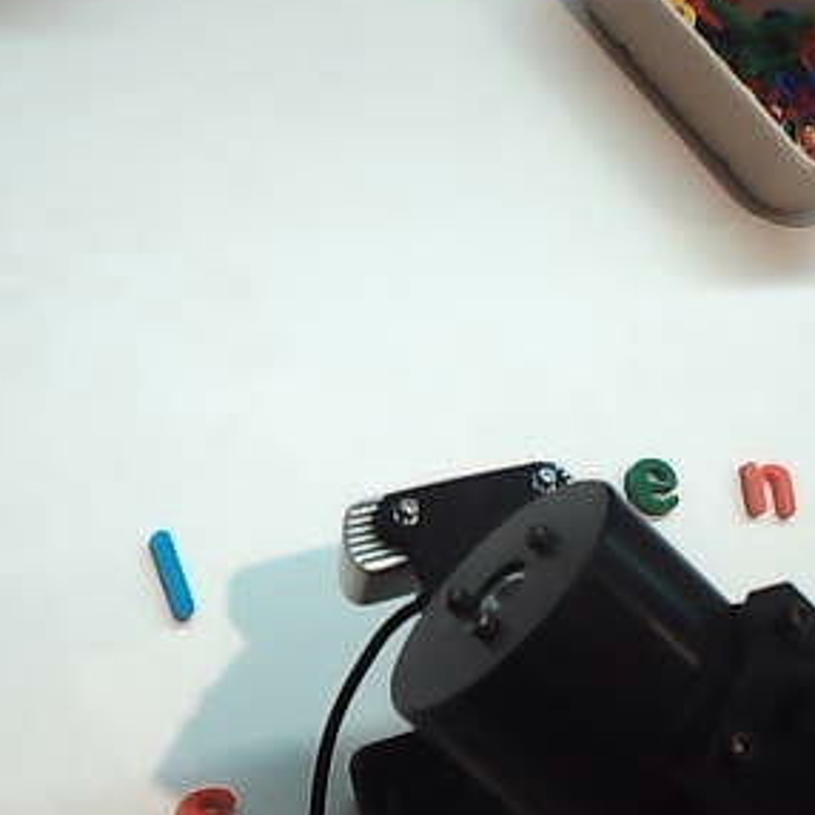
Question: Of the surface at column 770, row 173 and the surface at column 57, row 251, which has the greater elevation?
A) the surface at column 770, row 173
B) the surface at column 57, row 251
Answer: A) the surface at column 770, row 173

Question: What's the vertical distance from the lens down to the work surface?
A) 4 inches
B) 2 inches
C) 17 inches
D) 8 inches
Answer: C) 17 inches

